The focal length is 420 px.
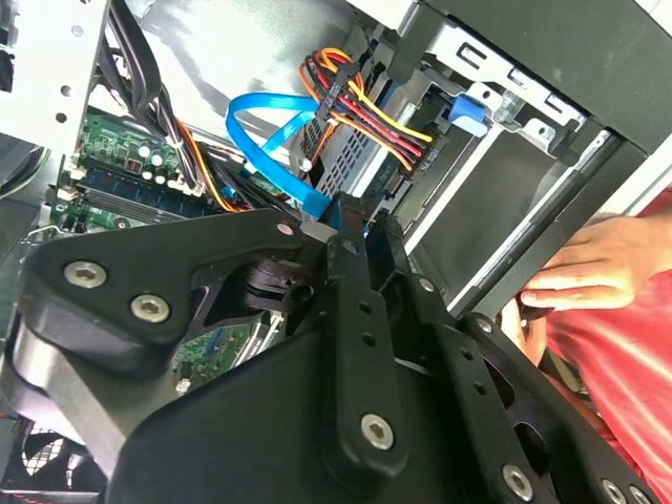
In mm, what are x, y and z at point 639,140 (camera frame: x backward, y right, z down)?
(-180, 134, -48)

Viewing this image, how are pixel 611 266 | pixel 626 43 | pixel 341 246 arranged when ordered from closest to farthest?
pixel 341 246
pixel 626 43
pixel 611 266

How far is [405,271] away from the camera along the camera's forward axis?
0.13m

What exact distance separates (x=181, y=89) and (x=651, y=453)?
2.195 ft

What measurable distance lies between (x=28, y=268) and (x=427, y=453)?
0.237 ft

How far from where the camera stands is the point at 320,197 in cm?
15.6

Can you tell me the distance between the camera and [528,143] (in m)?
0.24

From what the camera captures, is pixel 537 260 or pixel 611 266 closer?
pixel 537 260

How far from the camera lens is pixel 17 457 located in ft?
0.99

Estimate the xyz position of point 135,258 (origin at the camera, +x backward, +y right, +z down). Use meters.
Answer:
(-0.077, -0.037, 0.002)

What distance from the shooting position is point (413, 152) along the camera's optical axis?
0.597 ft

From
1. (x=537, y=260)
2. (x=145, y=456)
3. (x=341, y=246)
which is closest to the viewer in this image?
(x=145, y=456)

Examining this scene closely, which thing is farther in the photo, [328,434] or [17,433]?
[17,433]

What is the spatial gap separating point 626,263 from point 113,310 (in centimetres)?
46.6

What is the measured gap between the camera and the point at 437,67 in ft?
0.59

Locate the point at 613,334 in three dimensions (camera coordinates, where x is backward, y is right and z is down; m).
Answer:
(-0.587, 0.398, 0.120)

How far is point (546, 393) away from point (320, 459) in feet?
0.21

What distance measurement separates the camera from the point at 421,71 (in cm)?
18.6

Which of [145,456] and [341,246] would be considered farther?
[341,246]

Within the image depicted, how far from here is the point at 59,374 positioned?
6.7 cm

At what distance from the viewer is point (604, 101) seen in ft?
0.55

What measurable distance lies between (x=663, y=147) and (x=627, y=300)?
158 mm

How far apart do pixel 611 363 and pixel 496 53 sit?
0.60m
